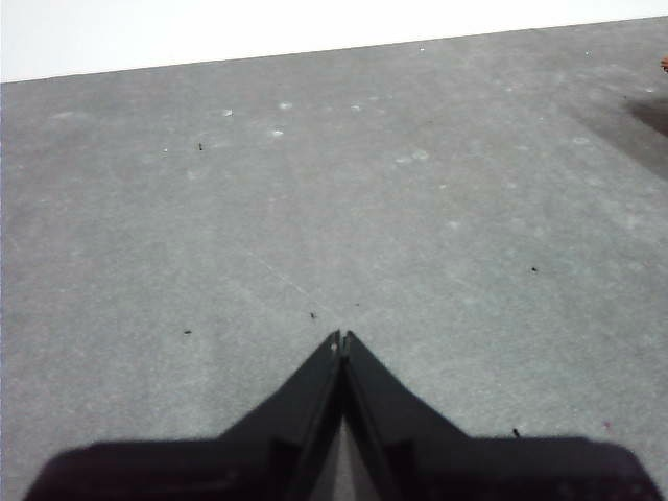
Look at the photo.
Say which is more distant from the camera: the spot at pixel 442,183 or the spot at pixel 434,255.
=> the spot at pixel 442,183
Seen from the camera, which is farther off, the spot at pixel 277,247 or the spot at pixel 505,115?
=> the spot at pixel 505,115
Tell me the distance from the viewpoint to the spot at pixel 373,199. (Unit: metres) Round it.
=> ~0.38 m
